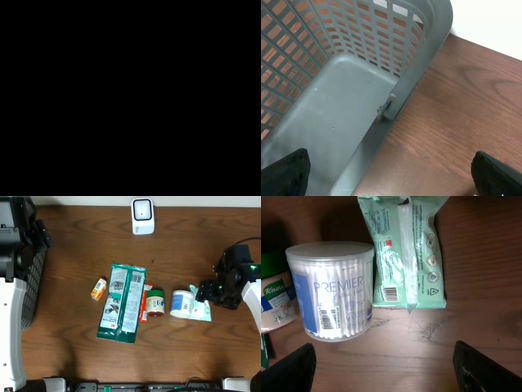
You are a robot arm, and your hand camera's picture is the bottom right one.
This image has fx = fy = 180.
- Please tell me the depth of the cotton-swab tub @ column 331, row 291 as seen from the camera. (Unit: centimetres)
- Maybe 14.3 centimetres.
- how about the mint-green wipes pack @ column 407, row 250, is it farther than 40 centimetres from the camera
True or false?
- false
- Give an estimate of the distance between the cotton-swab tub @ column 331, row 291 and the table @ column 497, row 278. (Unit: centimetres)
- Best guess: 17.1 centimetres.
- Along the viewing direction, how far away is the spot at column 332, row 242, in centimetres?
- Maybe 19.2 centimetres.
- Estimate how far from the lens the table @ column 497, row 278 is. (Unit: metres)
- That's 0.194 metres.
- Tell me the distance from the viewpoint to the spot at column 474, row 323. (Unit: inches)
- It's roughly 8.6 inches from the lens.
